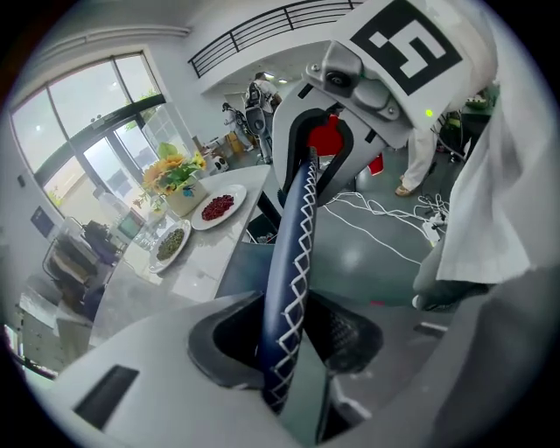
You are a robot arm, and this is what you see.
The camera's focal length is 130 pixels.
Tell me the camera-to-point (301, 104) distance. Estimated at 3.6 inches.
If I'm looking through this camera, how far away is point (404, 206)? Around 38.0 inches.
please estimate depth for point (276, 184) Maybe 71.6 inches.
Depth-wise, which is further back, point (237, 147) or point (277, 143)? The more distant is point (237, 147).
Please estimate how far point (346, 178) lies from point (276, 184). It's about 70.4 inches.
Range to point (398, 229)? Depth: 34.2 inches.
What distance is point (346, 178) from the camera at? Its depth is about 4.5 inches.
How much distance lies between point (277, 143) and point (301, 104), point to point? That's roughly 1.7 inches.
